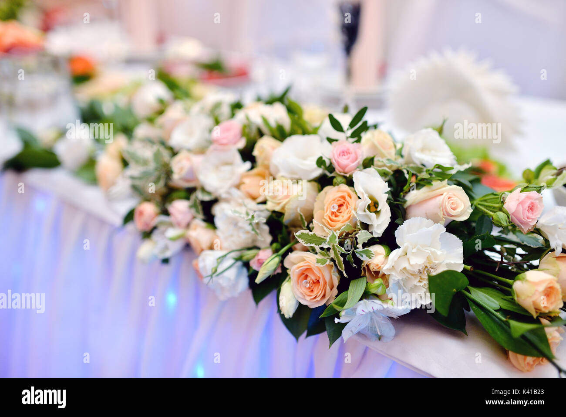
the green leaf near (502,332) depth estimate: 0.491 metres
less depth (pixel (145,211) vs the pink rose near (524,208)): the pink rose near (524,208)
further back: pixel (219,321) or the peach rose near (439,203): pixel (219,321)
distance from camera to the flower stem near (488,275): 0.515 metres
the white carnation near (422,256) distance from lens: 0.490 metres
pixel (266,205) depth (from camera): 0.597 metres
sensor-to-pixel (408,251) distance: 0.495 metres
